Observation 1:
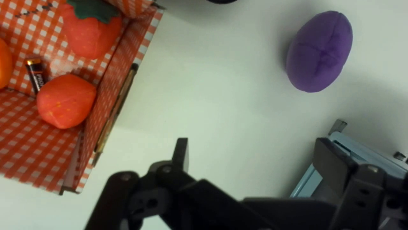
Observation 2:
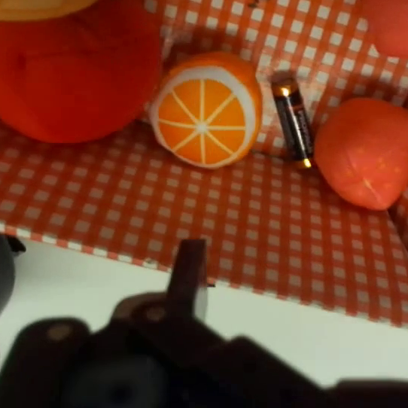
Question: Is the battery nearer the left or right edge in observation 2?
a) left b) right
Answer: b

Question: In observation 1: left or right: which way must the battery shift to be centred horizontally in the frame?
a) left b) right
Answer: b

